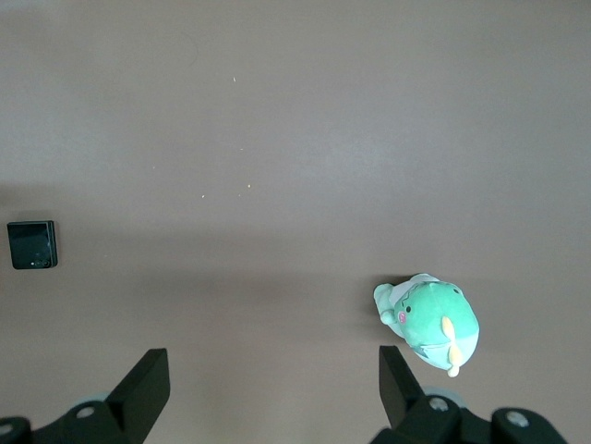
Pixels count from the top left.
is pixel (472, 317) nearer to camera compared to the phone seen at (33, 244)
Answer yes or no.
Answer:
yes
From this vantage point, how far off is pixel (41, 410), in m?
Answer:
roughly 0.666 meters
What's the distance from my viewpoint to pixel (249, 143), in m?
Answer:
roughly 0.606 meters
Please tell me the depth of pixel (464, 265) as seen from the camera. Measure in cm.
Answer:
roughly 61.4 centimeters
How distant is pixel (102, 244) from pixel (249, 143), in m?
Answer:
roughly 0.318 meters
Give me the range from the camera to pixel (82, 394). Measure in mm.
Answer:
roughly 660 millimeters
